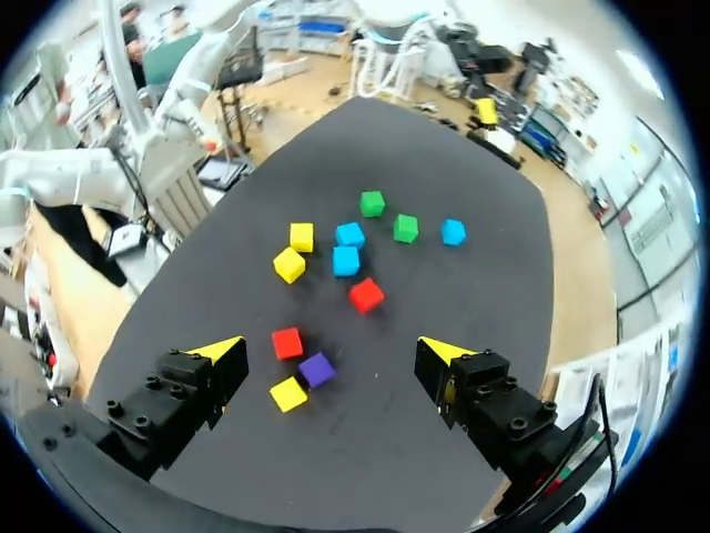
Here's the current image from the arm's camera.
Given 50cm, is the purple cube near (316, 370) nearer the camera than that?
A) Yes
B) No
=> A
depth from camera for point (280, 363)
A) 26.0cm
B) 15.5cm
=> A
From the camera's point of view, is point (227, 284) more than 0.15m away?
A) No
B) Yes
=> B
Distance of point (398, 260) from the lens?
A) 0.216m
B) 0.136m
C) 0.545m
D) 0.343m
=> D
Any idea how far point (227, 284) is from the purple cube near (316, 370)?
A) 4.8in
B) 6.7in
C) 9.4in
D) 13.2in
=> B
